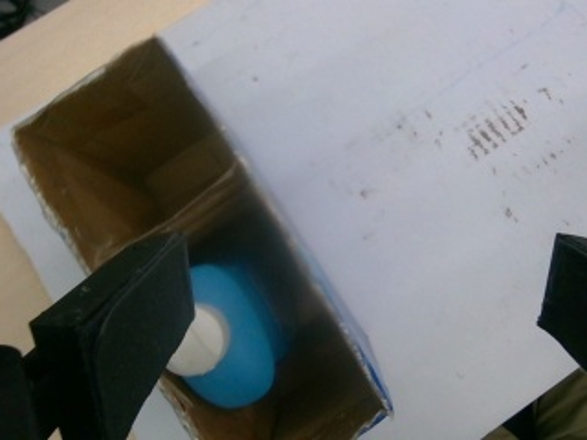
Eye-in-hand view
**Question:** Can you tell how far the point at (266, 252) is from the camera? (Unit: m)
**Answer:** 0.375

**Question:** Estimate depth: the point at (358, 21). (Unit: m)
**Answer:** 0.396

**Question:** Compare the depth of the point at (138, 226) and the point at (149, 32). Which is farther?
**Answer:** point at (149, 32)

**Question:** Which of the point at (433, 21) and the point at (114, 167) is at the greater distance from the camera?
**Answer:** point at (433, 21)

